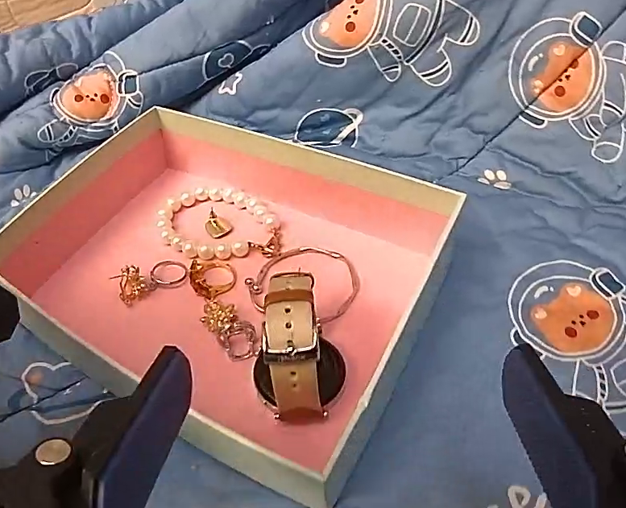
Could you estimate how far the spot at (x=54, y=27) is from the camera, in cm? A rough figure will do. about 33 centimeters
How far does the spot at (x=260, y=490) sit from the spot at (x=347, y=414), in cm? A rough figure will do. about 5 centimeters
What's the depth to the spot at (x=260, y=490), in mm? about 180 millimeters
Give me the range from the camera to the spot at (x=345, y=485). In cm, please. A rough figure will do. about 18 centimeters
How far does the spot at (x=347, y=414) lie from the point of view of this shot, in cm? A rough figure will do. about 20 centimeters
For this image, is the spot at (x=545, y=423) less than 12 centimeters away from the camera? yes
